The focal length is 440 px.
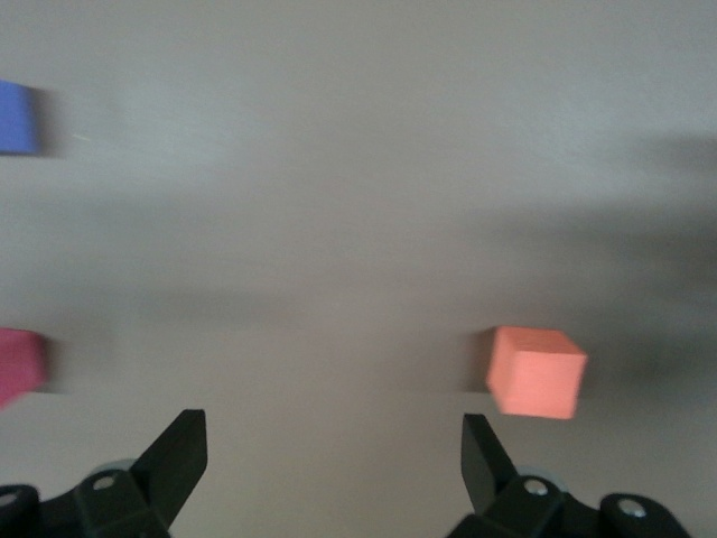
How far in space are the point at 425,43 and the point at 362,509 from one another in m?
0.471

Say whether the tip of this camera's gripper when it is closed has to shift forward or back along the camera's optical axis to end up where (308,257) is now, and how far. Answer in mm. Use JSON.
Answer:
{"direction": "forward", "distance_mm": 249}

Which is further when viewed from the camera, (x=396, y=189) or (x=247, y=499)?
(x=247, y=499)

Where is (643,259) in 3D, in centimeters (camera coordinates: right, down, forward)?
(26.3, -1.3, 40.2)

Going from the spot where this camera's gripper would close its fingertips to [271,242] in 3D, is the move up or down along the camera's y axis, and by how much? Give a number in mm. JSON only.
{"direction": "up", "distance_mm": 92}

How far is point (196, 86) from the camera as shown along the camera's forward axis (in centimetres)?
38.2

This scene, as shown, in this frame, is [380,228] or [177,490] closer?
[177,490]

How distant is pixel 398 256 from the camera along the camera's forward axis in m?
0.410

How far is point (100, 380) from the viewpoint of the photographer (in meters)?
0.452

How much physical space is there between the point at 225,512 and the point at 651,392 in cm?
47.2

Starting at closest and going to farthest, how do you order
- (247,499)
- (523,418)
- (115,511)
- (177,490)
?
1. (115,511)
2. (177,490)
3. (523,418)
4. (247,499)

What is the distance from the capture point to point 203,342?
43.8 centimetres

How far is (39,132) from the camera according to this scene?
0.396 meters

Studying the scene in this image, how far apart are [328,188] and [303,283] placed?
9.3cm

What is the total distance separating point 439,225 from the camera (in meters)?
0.402

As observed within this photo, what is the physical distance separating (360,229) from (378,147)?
7.5 centimetres

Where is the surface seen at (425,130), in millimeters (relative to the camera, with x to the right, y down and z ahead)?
(56, -127, 383)

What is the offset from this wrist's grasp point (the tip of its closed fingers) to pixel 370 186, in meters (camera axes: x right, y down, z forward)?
(0.018, -0.142, 0.232)

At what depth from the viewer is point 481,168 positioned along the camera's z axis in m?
0.389

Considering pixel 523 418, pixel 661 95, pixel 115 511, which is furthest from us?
pixel 523 418

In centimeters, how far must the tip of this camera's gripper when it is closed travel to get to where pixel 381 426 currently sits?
30.5

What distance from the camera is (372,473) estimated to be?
46.5cm

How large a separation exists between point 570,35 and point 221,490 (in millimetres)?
563

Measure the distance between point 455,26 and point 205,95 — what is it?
0.224 metres

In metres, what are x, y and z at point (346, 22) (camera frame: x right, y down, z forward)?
(-0.013, -0.213, 0.366)

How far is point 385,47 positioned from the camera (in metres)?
0.369

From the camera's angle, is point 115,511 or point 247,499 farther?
point 247,499
